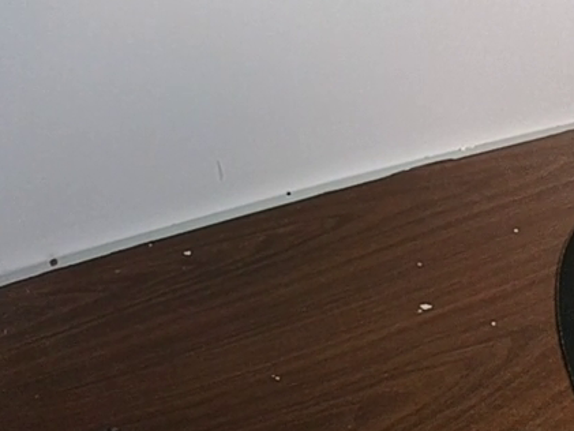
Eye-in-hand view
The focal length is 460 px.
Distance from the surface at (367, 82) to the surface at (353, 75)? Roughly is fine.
Roughly 2 cm.

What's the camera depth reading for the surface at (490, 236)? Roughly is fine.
Roughly 40 cm.

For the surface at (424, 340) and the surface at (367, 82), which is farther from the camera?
The surface at (367, 82).

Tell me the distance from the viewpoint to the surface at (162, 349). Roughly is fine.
Roughly 33 cm.

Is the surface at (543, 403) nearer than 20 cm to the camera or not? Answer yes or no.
No.

